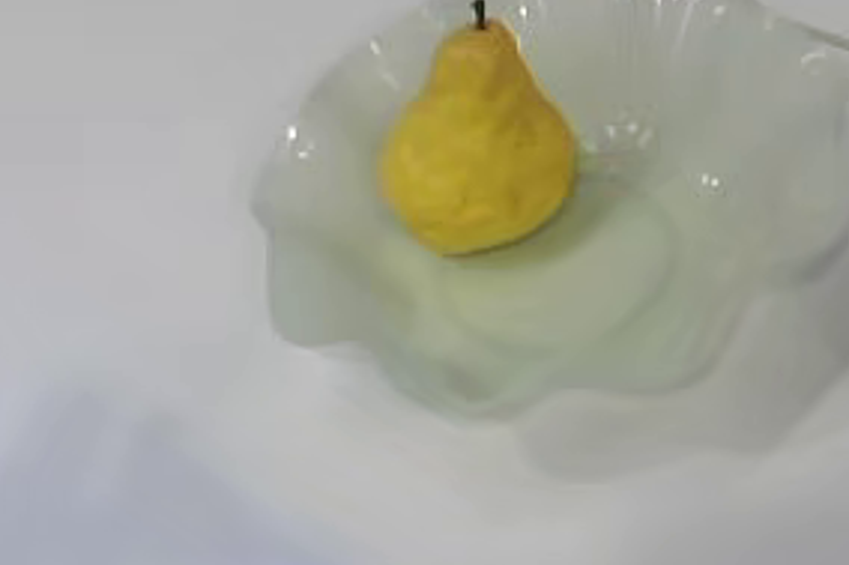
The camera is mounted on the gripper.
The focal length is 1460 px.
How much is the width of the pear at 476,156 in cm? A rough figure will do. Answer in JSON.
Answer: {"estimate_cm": 7}
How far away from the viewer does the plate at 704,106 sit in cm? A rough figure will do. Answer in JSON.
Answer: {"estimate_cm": 58}
